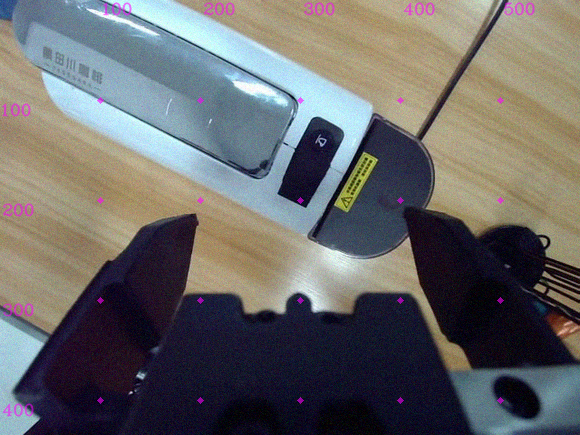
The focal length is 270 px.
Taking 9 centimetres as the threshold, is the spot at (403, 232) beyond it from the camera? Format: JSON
{"answer": true}
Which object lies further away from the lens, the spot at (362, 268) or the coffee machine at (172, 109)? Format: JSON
{"answer": "spot at (362, 268)"}
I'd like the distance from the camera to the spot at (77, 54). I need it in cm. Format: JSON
{"answer_cm": 14.4}
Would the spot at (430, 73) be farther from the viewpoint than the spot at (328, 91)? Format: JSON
{"answer": true}
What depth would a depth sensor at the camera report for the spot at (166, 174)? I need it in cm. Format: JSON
{"answer_cm": 37.9}
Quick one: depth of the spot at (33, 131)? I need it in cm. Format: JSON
{"answer_cm": 37.5}
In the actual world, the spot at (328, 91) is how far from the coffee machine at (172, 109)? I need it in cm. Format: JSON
{"answer_cm": 8.9}
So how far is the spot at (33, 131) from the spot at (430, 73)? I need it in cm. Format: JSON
{"answer_cm": 55.3}
